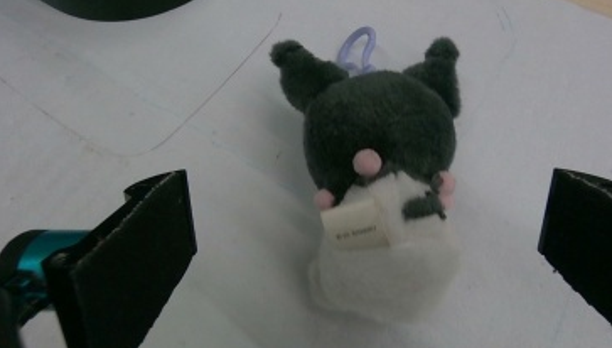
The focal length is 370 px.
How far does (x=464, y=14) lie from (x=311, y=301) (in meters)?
0.20

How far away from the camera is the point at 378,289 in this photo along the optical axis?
11.7 centimetres

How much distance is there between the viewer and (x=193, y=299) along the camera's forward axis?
16.4 centimetres

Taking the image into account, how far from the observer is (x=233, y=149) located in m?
0.19

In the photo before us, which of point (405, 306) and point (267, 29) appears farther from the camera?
point (267, 29)

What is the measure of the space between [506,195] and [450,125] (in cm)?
5.8

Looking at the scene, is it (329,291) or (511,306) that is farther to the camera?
(511,306)

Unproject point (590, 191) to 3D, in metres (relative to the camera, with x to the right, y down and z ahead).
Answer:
(0.062, 0.004, 0.076)

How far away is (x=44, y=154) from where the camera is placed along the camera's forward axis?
20.0 cm

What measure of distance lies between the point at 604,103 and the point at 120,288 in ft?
0.79

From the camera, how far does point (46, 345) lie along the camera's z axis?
6.31 inches

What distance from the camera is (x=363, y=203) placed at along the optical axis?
0.11m

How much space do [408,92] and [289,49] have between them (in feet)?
0.21

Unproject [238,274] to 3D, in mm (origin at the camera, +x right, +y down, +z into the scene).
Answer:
(-30, 45, 168)

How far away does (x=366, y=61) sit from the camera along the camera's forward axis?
21.2 cm

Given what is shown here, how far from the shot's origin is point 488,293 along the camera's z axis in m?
0.16

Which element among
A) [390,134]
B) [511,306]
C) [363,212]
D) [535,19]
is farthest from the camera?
[535,19]

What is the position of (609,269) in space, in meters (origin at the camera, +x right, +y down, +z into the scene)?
(0.063, 0.020, 0.072)

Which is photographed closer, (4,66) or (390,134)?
(390,134)

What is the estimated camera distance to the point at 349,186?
133 millimetres

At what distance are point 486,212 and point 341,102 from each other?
3.60 inches

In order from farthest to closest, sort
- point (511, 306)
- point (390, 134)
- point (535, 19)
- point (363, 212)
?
point (535, 19), point (511, 306), point (390, 134), point (363, 212)

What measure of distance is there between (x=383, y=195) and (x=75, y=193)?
0.513ft
